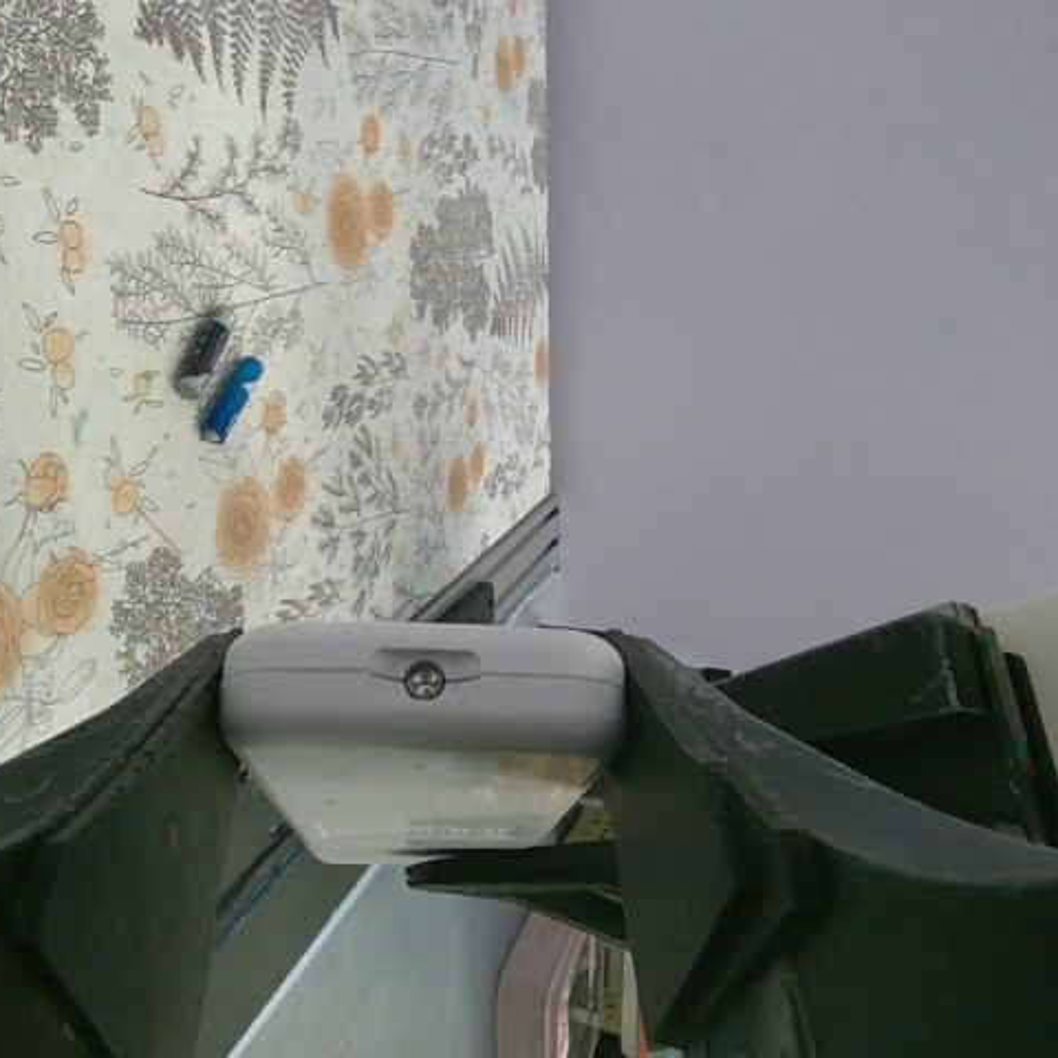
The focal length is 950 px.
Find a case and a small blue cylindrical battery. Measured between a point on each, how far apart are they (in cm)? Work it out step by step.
Case: at (422, 737), depth ≈ 12.3 cm
Small blue cylindrical battery: at (247, 369), depth ≈ 39.4 cm
Offset in the image plane ≈ 12.5 cm
Depth offset = 39.4 − 12.3 = 27.1 cm
Straight-line distance = √(offset in the image plane² + depth offset²) = √(12.5² + 27.1²) = 29.8 cm
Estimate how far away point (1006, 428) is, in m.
0.74
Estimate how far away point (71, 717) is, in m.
0.32
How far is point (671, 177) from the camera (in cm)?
77.8
